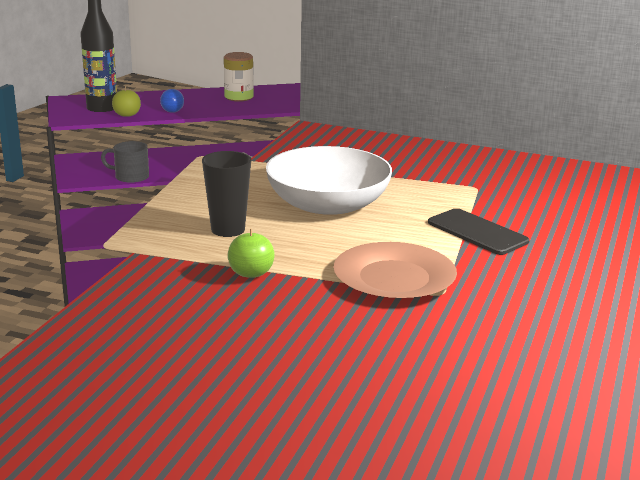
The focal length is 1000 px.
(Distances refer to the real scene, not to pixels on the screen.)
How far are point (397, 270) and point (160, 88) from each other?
4.128 m

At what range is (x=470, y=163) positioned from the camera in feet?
5.780

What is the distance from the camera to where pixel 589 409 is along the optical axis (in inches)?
42.99

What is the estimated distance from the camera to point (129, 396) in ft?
3.597

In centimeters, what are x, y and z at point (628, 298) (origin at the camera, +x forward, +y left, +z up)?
(132.3, -40.7, -7.7)

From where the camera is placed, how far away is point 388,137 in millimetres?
1876

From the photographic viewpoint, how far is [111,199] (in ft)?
12.967

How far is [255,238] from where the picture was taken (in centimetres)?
133.2

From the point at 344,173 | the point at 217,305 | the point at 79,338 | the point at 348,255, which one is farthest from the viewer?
the point at 344,173

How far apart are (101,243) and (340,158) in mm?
1032

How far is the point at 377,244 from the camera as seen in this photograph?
1421 millimetres

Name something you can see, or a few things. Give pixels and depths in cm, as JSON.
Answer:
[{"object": "bowl", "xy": [328, 176], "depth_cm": 164.5}, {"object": "cup", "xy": [227, 191], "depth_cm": 142.9}]

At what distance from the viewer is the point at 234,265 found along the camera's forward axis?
52.37 inches

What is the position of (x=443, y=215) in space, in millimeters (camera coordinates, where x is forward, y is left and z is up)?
(1534, -189, 38)

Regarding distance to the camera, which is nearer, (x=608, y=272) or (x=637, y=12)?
(x=608, y=272)

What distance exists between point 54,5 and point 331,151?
12.082 ft

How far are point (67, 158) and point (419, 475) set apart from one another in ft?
5.966

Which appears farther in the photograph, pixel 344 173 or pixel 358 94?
pixel 358 94
